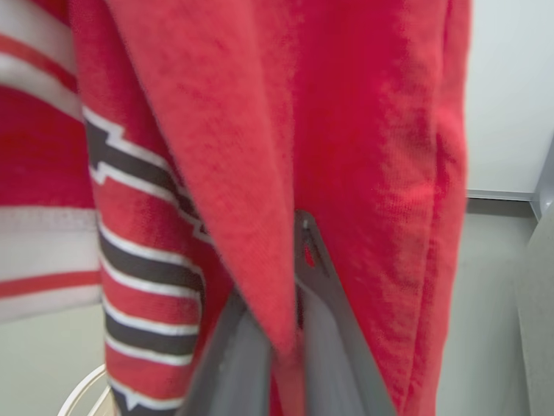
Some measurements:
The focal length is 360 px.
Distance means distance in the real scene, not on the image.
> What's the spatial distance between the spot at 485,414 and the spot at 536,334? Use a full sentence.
As the crow flies, the spot at 485,414 to the spot at 536,334 is 17.6 centimetres.
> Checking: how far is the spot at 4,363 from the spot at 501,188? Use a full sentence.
In the real scene, the spot at 4,363 and the spot at 501,188 are separated by 97.5 centimetres, point to point.
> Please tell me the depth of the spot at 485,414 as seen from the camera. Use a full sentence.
From where the picture was taken, the spot at 485,414 is about 46.7 centimetres away.
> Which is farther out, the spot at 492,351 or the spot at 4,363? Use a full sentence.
Checking the spot at 492,351 against the spot at 4,363, the farther from the camera turns out to be the spot at 4,363.
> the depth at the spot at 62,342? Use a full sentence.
The camera's distance to the spot at 62,342 comes out to 66.2 centimetres.
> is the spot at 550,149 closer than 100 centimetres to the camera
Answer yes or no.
Yes.
